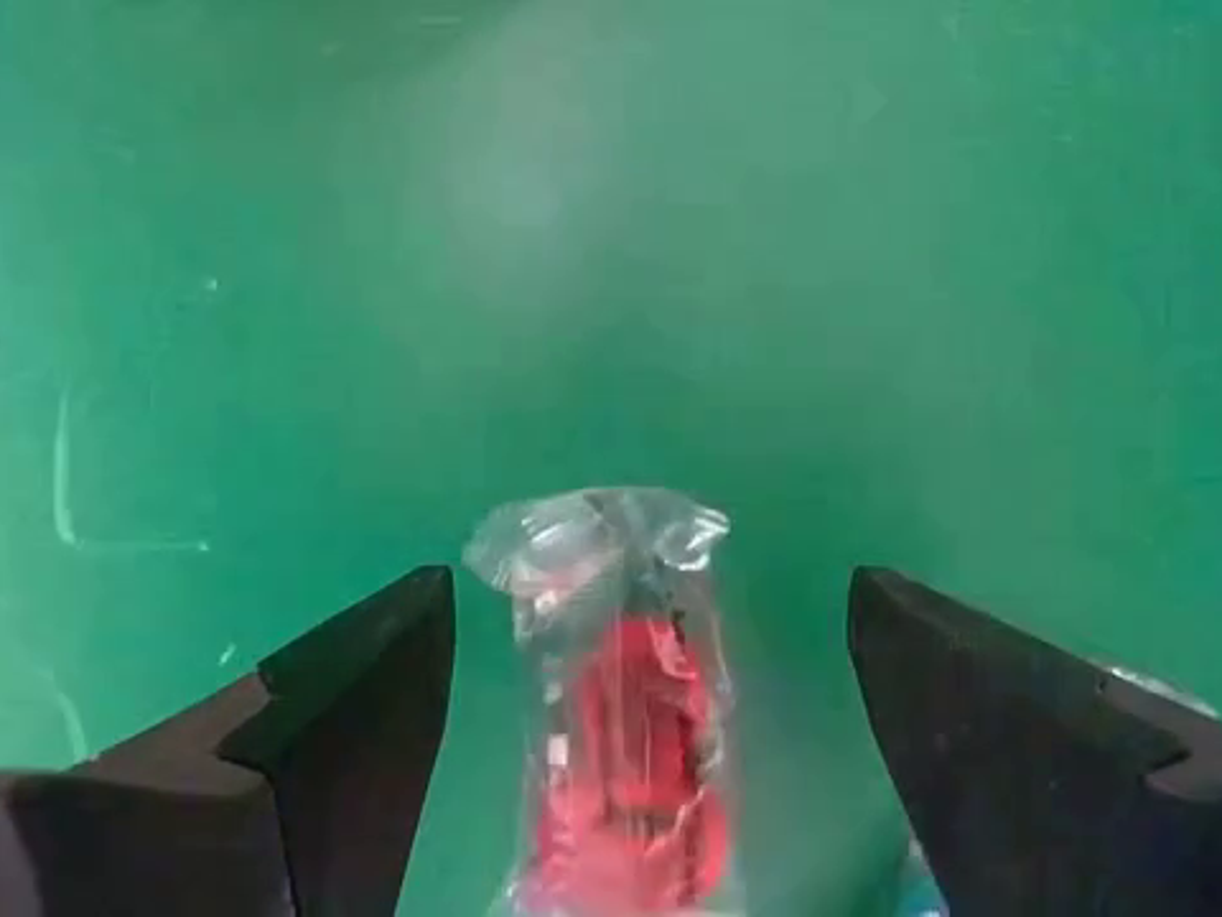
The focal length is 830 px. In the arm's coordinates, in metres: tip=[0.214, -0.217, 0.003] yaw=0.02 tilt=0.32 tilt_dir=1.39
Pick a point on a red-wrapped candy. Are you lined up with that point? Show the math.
Red-wrapped candy: pixel (630, 727)
Going straight down, the gripper lands at: (654, 596)
Offset right in the picture ≈ -0.004 m
Offset up in the picture ≈ -0.018 m
Picture right, in the arm's axes = (cos(yaw), sin(yaw)) = (cos(0.02), sin(0.02)) = (1.000, 0.020)
Picture up, in the arm's axes = (-sin(yaw), cos(yaw)) = (-0.020, 1.000)
Move = offset right × picture right + offset up × picture up = -0.004 × (1.000, 0.020) + (-0.018) × (-0.020, 1.000) = (-0.004, -0.018) m
Target = tip + move = (0.214, -0.217) + (-0.004, -0.018) = (0.210, -0.235) m
Length of the move = √((-0.004)² + (-0.018)²) = 0.018 m
Lined up (within 0.02 m)? 0.018 < 0.02, so yes
